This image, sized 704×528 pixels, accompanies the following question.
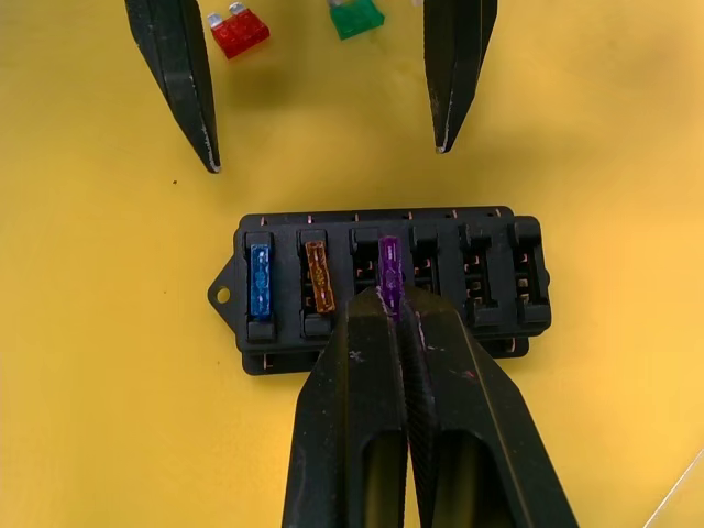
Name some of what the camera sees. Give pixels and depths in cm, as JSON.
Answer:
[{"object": "green fuse", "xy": [356, 17], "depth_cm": 16.1}, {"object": "orange fuse", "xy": [318, 278], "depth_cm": 11.5}, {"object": "blue fuse", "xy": [260, 278], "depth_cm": 11.6}, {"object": "purple fuse", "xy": [387, 265], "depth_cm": 10.1}, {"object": "red fuse", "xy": [240, 32], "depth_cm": 15.4}]

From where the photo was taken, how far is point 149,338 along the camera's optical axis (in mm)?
136

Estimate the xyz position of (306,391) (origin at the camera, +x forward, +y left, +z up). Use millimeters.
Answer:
(65, 7, -20)

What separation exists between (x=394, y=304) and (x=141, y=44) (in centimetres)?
9.6

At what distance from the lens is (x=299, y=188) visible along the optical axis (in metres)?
0.15

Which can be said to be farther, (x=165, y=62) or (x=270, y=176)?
(x=270, y=176)

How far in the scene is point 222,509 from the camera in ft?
0.43

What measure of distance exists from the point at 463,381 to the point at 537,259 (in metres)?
0.07

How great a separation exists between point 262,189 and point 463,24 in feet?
0.27

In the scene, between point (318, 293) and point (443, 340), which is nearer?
point (443, 340)

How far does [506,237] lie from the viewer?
0.409 feet

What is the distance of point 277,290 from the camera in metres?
0.12

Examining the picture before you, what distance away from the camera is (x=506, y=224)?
125 mm

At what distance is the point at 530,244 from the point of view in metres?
0.12

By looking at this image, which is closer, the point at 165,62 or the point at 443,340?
the point at 443,340

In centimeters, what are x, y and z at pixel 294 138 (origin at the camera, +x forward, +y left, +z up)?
(15.5, 2.2, 4.5)

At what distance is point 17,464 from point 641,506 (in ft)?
0.66

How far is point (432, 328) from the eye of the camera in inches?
2.85
